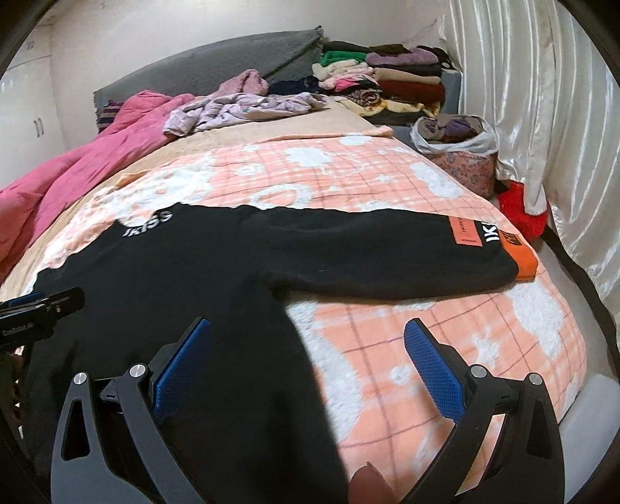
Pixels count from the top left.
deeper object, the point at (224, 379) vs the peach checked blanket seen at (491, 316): The peach checked blanket seen at (491, 316).
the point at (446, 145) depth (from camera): 1.077 m.
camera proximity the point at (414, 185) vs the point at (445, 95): The point at (414, 185).
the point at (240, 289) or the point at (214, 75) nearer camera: The point at (240, 289).
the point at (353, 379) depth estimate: 0.157 m.
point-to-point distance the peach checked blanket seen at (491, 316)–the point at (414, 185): 0.257 m.
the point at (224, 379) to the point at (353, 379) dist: 0.097 m.
